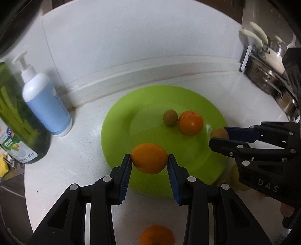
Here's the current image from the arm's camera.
d(the orange at x=149, y=158, the green plate at x=116, y=135) = 3.6 inches
the orange at x=149, y=158 real width = 1.4 inches
